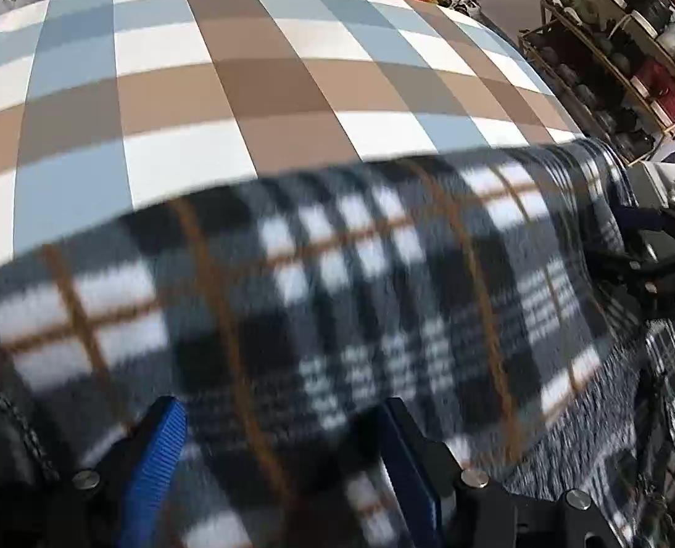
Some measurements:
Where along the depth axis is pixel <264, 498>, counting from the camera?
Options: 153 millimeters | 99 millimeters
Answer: 99 millimeters
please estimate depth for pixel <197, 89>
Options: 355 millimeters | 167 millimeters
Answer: 167 millimeters
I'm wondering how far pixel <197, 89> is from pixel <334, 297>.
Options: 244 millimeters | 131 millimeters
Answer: 131 millimeters
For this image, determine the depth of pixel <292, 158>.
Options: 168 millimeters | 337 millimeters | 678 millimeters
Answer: 168 millimeters
